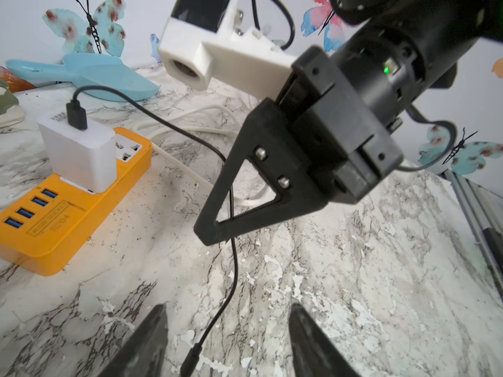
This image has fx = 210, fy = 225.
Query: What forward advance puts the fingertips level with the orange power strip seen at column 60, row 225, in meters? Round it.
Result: Still 0.08 meters.
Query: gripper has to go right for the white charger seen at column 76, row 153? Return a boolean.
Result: false
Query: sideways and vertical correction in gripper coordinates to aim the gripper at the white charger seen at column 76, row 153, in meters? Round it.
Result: You'd move 0.12 meters left and 0.04 meters up.
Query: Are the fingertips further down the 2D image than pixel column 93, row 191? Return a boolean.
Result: True.
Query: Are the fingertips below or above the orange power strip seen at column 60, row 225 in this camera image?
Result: The fingertips appear below the orange power strip seen at column 60, row 225 in the camera image.
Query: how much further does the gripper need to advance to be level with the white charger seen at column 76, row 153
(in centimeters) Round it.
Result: Approx. 10 centimeters.
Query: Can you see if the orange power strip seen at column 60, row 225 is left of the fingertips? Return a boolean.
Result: true
